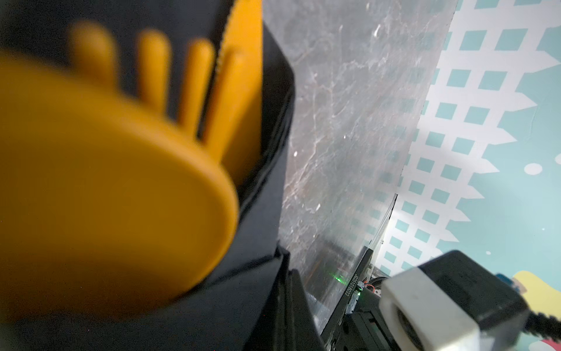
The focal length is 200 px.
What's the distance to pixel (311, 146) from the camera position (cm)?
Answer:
8.7 cm
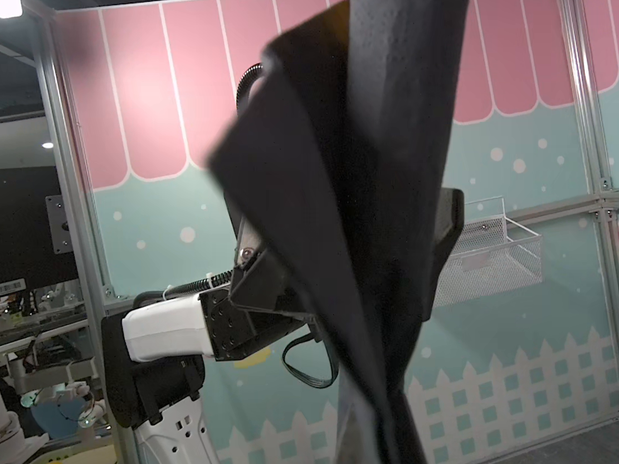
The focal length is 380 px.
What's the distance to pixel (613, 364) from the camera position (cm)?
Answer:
74.6 cm
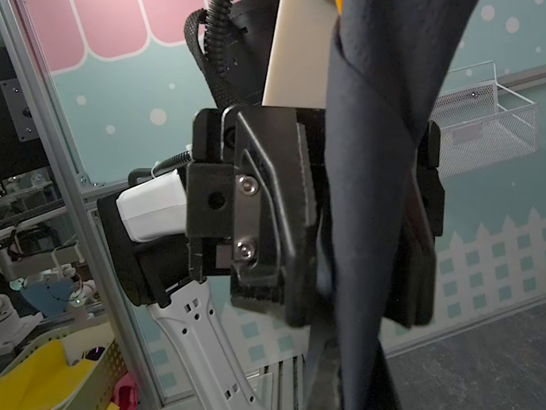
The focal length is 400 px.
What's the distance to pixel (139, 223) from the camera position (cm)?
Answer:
45.0 cm
